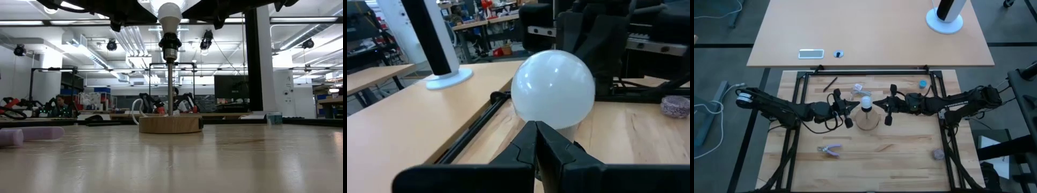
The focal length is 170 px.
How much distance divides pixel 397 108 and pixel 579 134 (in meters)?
0.86

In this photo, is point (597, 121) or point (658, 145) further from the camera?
point (597, 121)

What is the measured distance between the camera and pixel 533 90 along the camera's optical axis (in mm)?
122

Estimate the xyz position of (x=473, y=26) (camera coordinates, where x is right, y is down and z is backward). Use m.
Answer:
(-0.675, -1.041, -2.518)

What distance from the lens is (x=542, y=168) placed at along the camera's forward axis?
86 mm

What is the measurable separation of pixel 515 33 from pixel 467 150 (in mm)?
2461

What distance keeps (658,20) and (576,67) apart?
10.5 cm

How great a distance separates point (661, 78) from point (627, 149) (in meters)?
0.27

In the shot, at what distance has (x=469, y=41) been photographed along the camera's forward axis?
10.443ft

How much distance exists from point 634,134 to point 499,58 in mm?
2555

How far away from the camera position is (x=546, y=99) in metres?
0.12

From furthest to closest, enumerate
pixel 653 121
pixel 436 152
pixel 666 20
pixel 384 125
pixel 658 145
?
pixel 384 125 → pixel 436 152 → pixel 653 121 → pixel 658 145 → pixel 666 20

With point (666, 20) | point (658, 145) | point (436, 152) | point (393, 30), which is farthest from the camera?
point (393, 30)

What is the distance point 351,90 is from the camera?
45.83 inches

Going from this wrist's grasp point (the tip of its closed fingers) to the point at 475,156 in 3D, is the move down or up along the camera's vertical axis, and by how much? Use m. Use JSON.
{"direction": "down", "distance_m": 0.139}

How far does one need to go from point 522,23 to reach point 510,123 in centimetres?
38.6

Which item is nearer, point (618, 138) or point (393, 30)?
point (618, 138)

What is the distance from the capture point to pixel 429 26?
83.0cm

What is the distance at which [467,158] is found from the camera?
0.46 metres

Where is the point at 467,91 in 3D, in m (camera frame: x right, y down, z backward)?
(-0.259, -0.030, -0.861)

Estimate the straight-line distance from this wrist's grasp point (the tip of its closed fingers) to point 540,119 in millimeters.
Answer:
14

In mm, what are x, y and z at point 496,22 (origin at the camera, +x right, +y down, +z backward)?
(-312, -1016, -2321)

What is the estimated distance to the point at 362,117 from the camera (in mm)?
843

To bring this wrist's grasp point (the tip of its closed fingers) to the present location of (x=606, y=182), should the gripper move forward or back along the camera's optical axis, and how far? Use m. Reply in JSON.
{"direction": "back", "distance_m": 0.073}

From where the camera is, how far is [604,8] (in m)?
0.18

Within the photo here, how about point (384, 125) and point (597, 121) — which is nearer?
point (597, 121)

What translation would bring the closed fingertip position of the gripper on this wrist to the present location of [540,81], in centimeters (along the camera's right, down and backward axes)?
(0.4, -3.1, -1.2)
